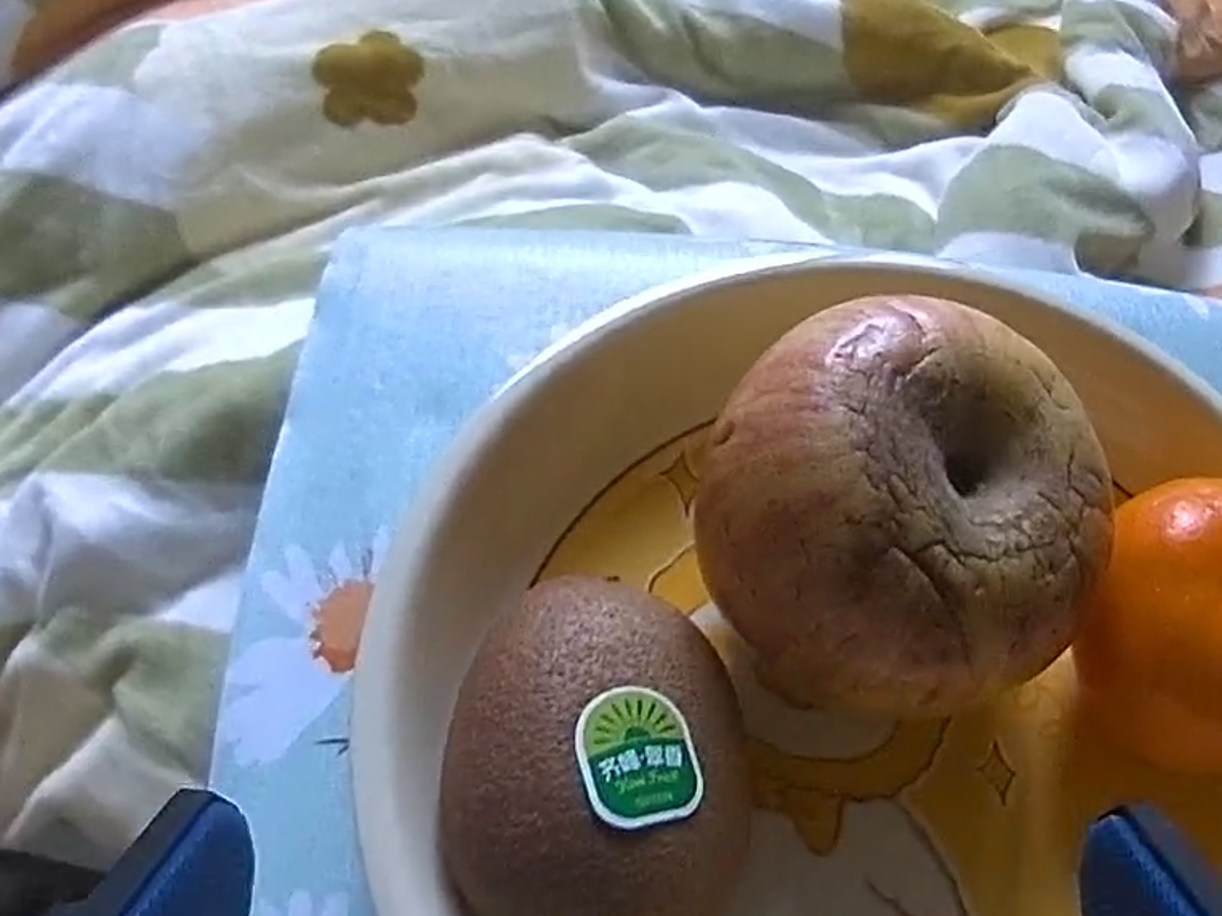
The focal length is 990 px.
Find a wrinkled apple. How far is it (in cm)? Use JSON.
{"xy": [899, 505], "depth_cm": 13.7}
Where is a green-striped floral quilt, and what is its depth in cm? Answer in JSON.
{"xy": [196, 101], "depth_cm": 47.7}
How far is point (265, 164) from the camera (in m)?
0.494
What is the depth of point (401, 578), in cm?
15.7
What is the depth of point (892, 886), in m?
0.167
